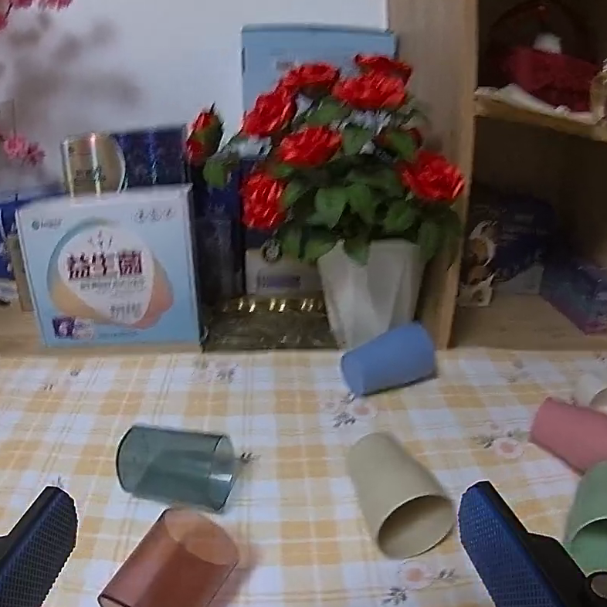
To move the view from the teal translucent cup at (176, 468) over to the pink cup at (578, 433), should the frame pan left or right? Answer in JSON.
=> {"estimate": "right"}
If a divider were set up midway between the beige cup at (400, 495) and the brown translucent cup at (170, 580), which compartment would the beige cup at (400, 495) end up in, from the camera's view: right or left? Answer in JSON.
=> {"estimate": "right"}
A tight bounding box around the pink cup at (578, 433) must grow to also include the brown translucent cup at (170, 580). Which side edge has to be pushed outward, the right or left one? Answer in JSON.
=> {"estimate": "left"}
Is the beige cup at (400, 495) lost if only the right half of the frame is kept? Answer in JSON.
=> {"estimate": "no"}
To focus on the blue cup at (388, 360) instead of the brown translucent cup at (170, 580), should a photographer set the lens farther or nearer? Answer in JSON.
=> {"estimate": "farther"}
